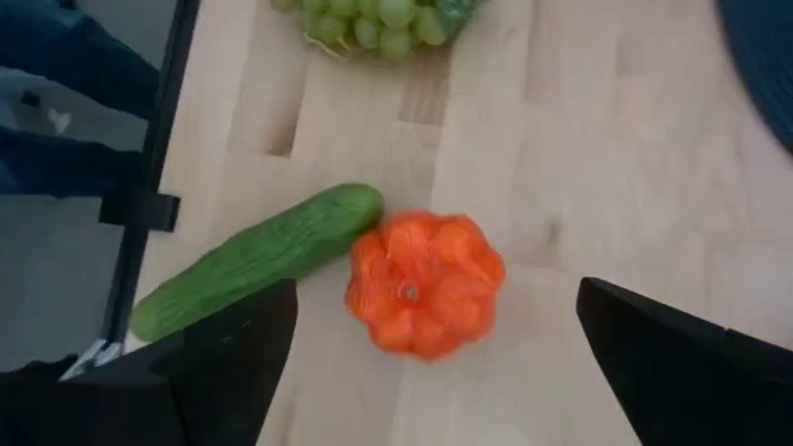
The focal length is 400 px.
> Turn the picture a quarter turn counterclockwise: would the cucumber be above or below the orange-red pepper seen at (425, 284)?
below
> Should the camera pan left to bring the cucumber to the centre of the shot?
yes
